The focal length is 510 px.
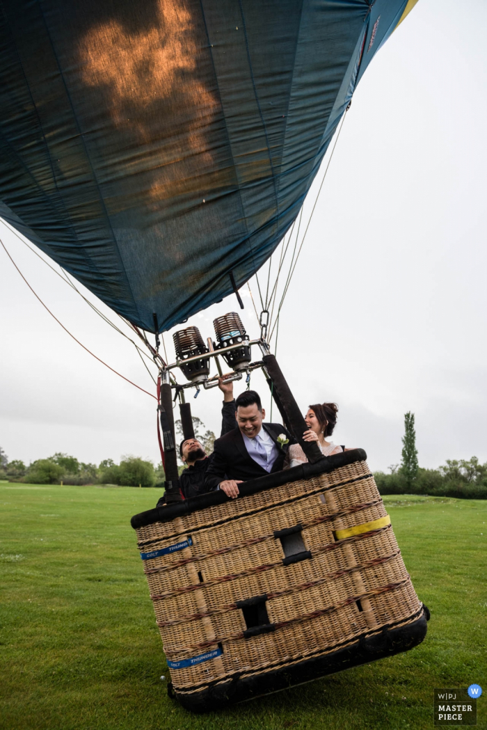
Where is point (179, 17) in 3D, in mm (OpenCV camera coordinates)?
(-467, -2550, 3734)

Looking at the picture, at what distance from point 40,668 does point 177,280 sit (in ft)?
10.2

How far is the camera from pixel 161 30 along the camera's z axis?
12.4ft

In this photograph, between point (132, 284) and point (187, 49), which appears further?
point (132, 284)

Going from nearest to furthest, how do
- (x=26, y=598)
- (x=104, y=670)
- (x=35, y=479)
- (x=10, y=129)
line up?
(x=104, y=670)
(x=10, y=129)
(x=26, y=598)
(x=35, y=479)

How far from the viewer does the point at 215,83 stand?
3943 mm

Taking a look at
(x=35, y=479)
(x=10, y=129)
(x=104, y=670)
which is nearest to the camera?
(x=104, y=670)

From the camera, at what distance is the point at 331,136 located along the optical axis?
15.9 feet

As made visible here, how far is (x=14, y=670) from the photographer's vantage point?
132 inches

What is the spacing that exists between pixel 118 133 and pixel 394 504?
67.4 feet

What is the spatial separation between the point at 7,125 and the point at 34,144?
23 centimetres

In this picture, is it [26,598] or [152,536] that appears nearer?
[152,536]

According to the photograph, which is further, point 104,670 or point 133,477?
point 133,477

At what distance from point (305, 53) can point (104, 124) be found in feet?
5.45

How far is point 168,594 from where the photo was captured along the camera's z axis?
2.70 m

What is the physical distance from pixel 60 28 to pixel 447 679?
5.07 metres

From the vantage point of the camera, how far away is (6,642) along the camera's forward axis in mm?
3875

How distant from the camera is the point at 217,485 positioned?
3.19 metres

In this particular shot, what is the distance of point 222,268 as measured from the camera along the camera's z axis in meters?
4.54

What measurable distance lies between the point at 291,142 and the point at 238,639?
12.1ft

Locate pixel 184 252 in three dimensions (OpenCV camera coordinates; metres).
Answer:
(-0.52, -0.97, 4.43)

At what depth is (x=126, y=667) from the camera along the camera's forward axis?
11.5ft

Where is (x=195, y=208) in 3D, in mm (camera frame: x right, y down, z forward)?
(-406, -1316, 4281)
